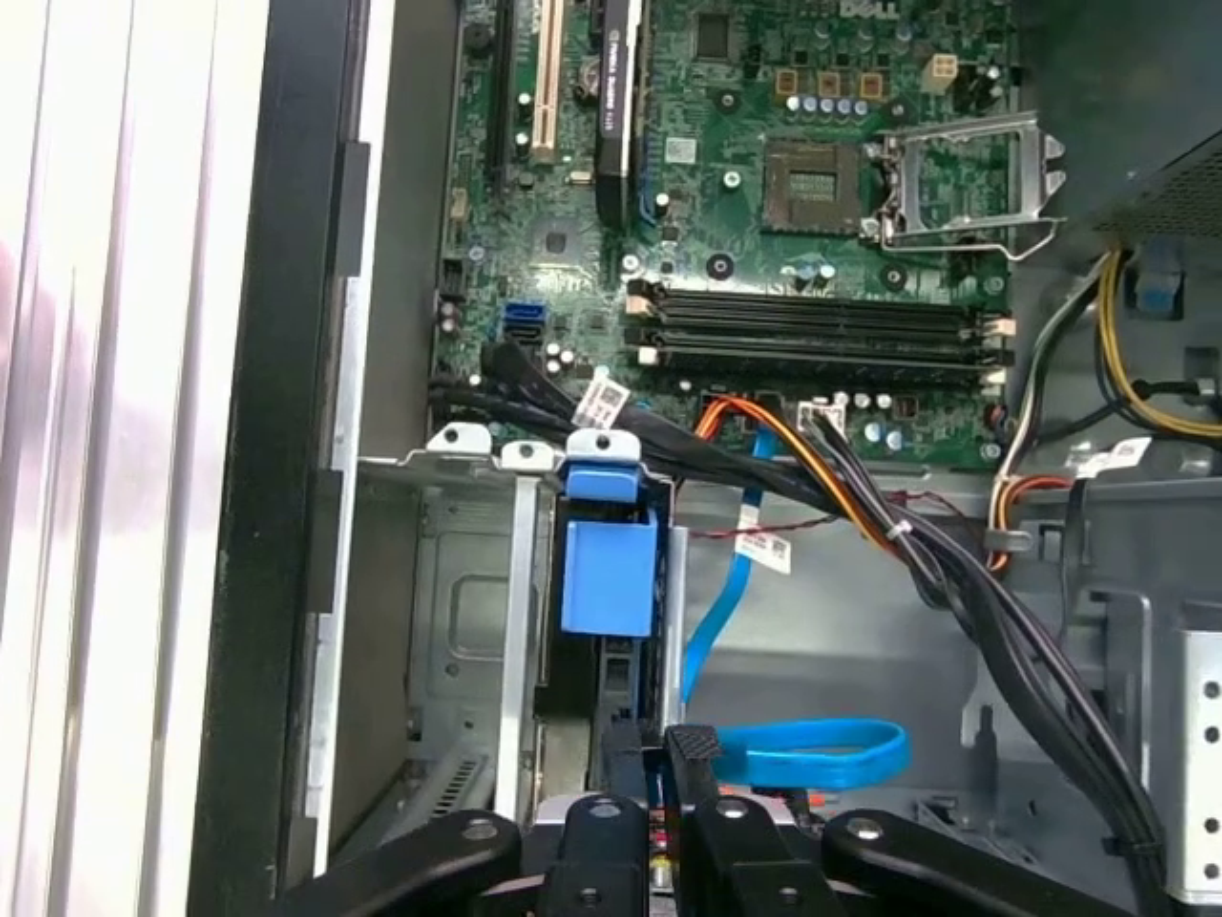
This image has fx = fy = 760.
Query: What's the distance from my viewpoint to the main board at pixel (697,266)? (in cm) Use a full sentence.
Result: The range from the camera to the main board at pixel (697,266) is 32.6 centimetres.
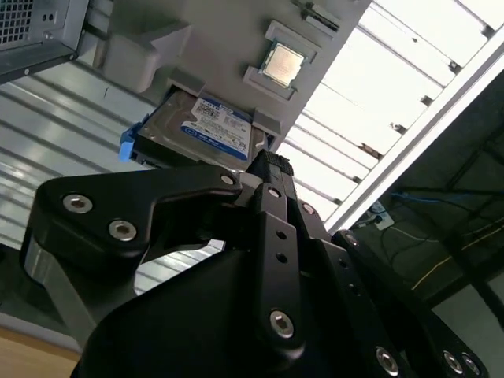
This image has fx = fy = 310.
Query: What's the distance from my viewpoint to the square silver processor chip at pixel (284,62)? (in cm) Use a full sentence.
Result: The range from the camera to the square silver processor chip at pixel (284,62) is 31.0 centimetres.
